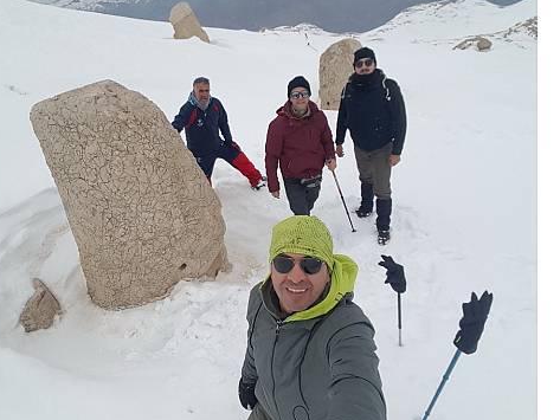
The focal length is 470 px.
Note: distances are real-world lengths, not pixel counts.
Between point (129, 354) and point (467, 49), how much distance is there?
2554 centimetres

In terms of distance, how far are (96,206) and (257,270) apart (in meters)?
1.85

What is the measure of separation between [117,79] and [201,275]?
9857 mm

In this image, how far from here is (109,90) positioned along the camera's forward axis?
3.66 m

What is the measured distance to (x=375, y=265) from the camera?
466cm

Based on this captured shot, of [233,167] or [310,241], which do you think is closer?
[310,241]

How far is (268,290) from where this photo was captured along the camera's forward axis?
6.76ft

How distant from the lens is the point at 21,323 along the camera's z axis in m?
3.76

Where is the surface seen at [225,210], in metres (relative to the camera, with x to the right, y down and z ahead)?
(-0.69, 0.00, 5.86)

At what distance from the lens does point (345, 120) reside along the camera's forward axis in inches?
192

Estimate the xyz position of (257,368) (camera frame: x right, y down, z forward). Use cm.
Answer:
(-11, 75, 220)

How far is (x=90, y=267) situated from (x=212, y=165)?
222 centimetres

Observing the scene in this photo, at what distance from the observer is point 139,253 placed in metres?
3.99

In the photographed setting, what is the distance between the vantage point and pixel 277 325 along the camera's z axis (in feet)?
6.64

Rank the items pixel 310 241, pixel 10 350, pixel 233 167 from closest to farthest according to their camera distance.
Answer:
1. pixel 310 241
2. pixel 10 350
3. pixel 233 167

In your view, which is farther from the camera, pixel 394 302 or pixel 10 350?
pixel 394 302

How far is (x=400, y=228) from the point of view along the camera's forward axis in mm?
5253

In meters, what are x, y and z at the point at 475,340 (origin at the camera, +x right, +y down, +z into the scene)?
(1.03, 0.69, 2.53)

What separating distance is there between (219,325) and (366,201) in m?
2.40

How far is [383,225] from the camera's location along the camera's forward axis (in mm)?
5000

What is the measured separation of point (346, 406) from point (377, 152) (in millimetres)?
3479

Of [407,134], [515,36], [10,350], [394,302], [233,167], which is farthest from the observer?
[515,36]
